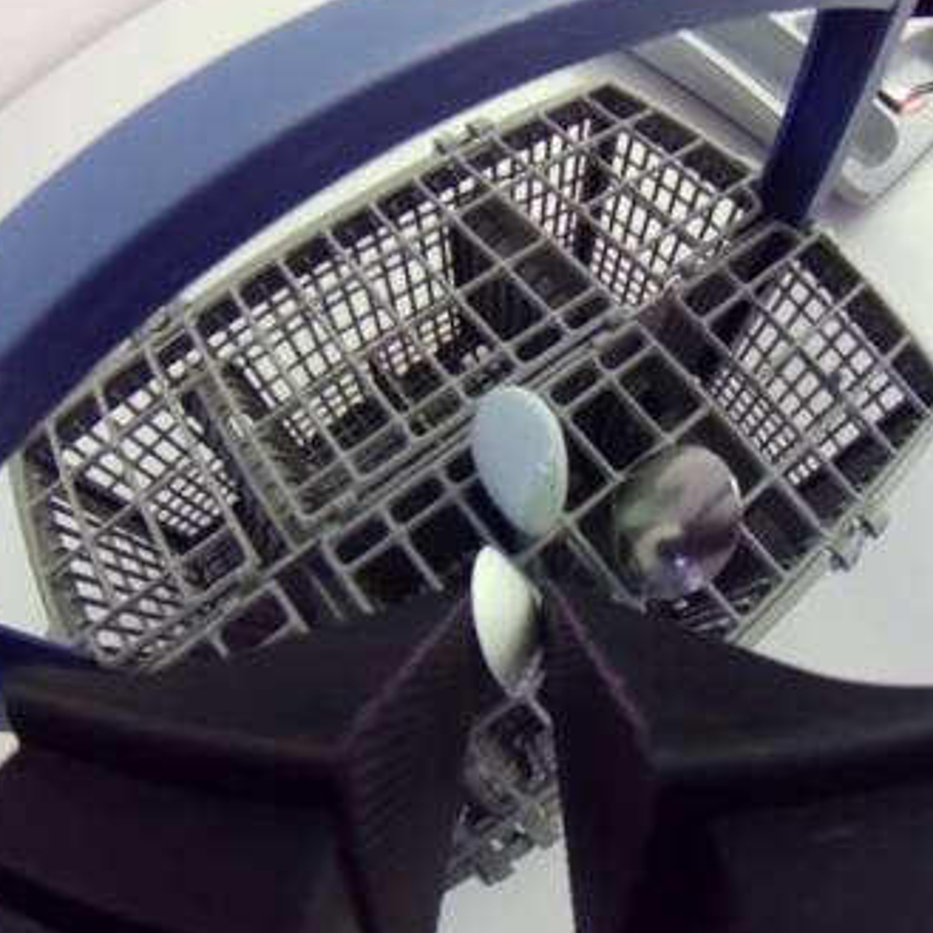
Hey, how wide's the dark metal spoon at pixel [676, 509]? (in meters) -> It measures about 0.025m.
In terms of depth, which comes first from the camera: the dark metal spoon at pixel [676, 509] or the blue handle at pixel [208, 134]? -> The blue handle is closest.
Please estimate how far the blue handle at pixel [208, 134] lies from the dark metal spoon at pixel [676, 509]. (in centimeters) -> Roughly 9.9cm in a straight line.
